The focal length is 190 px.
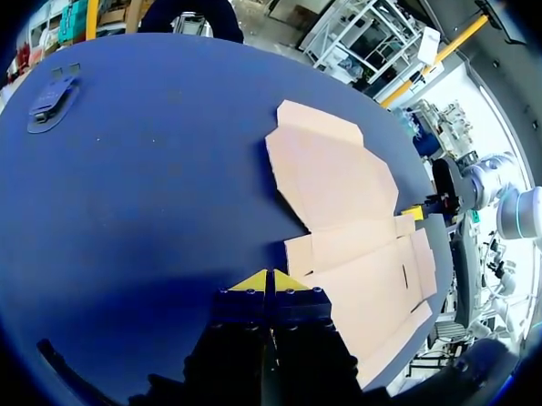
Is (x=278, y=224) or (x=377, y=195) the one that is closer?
(x=278, y=224)

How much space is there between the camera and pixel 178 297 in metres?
0.116

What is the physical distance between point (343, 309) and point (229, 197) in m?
0.164

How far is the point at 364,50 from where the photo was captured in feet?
6.719

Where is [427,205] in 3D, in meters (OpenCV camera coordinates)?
(0.278, 0.005, 0.259)

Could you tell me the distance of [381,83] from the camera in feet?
9.037

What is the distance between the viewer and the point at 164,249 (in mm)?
125

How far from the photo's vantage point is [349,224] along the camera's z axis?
0.711ft

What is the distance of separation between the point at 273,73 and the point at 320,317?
0.354 m

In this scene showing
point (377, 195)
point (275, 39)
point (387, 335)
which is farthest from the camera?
point (275, 39)

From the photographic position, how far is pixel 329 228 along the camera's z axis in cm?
19.9

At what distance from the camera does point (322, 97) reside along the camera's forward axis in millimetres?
326

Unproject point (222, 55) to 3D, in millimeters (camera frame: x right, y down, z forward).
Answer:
(-82, -249, 249)

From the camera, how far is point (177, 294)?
11.6 centimetres

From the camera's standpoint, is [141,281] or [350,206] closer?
[141,281]

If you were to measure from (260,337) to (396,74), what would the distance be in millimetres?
4275

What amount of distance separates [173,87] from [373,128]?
16.53 inches

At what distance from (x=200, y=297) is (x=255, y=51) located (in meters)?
0.419

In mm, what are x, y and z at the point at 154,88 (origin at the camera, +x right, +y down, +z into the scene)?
(-140, -136, 169)

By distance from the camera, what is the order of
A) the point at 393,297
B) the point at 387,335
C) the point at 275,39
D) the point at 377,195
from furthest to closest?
the point at 275,39 > the point at 377,195 > the point at 393,297 > the point at 387,335

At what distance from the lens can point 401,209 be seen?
30.7cm

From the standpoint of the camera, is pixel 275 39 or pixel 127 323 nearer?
pixel 127 323

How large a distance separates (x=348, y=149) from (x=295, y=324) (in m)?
0.275
